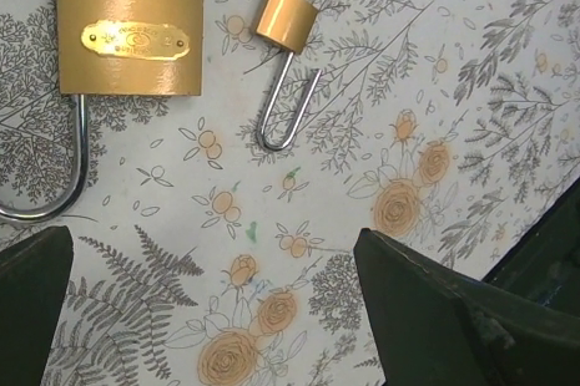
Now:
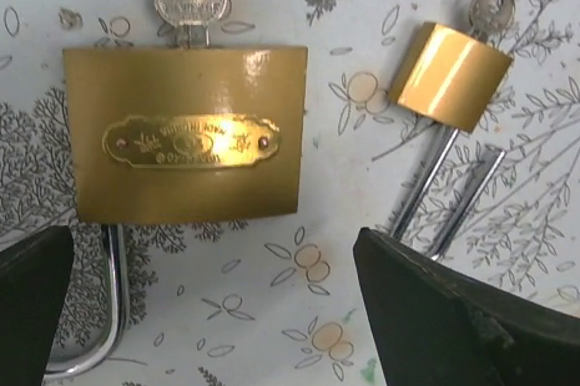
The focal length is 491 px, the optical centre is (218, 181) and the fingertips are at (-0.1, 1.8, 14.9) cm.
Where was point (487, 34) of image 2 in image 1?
out of view
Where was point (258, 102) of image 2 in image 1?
[176, 18]
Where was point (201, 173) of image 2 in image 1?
[142, 61]
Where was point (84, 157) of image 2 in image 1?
[66, 46]
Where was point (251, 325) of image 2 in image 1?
[171, 191]
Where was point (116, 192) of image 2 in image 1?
[87, 71]
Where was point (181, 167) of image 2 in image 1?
[129, 56]
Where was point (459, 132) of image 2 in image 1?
[294, 60]
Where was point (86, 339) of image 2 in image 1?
[53, 198]
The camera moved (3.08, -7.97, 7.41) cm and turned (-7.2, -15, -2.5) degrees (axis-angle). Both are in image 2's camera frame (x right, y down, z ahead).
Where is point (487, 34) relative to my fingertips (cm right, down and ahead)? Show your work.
Match in image 1: out of view, so can't triangulate
Estimated depth ≈ 14.7 cm
Right of the camera = (x - centre x) × depth / focal length = (487 - 218) × 14.7 / 491 = 8.1 cm
Down from the camera = (y - centre y) × depth / focal length = (34 - 181) × 14.7 / 491 = -4.4 cm
From the fingertips = (right, down, depth) - fingertips = (8.1, -4.4, 14.7) - (-0.1, 1.8, 14.9) = (8.2, -6.2, -0.2) cm
Between the fingers? no
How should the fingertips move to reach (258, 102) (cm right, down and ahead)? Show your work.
Match in image 1: (176, 18)
Lens distortion: small
Without the rotation = (176, 18) rotated by (7.2, 15, 2.5) degrees = (316, -56)
Shift in y = -56 - 102 = -158 px
Pixels from centre = -56 - 181 = -237 px
Depth = (focal length × move down - pixels from centre × move ahead) / shift = (491 × (-7.97) - (-237) × 7.41) / (-158) = (-3913.27 - (-1756.17)) / (-158) = -2157.1 / (-158) = 13.7 cm
Right of the camera = (x - centre x) × depth / focal length = (258 - 218) × 13.7 / 491 = 1.1 cm
Down from the camera = (y - centre y) × depth / focal length = (102 - 181) × 13.7 / 491 = -2.2 cm
From the fingertips = (right, down, depth) - fingertips = (1.1, -2.2, 13.7) - (-0.1, 1.8, 14.9) = (1.2, -4.0, -1.2) cm
Between the fingers? no
